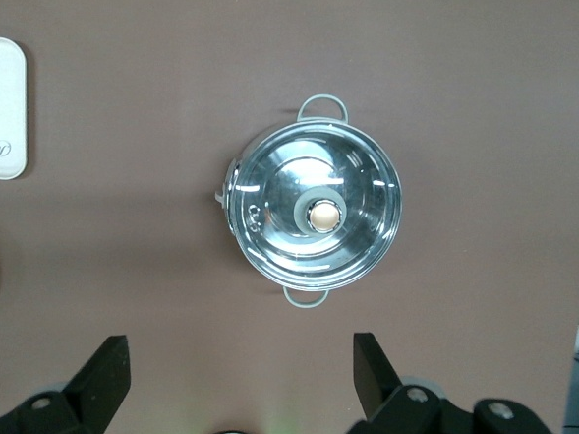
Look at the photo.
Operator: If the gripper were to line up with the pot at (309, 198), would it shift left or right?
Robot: Aligning the TCP with the pot at (309, 198) requires a shift to the right.
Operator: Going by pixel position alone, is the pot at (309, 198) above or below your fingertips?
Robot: In the picture, the pot at (309, 198) is above the fingertips.
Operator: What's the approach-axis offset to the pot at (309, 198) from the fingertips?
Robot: Projected onto the approach axis, the distance from the fingertips to the pot at (309, 198) comes to 33.0 cm.
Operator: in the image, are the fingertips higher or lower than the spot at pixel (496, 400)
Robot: The fingertips are higher in the image.
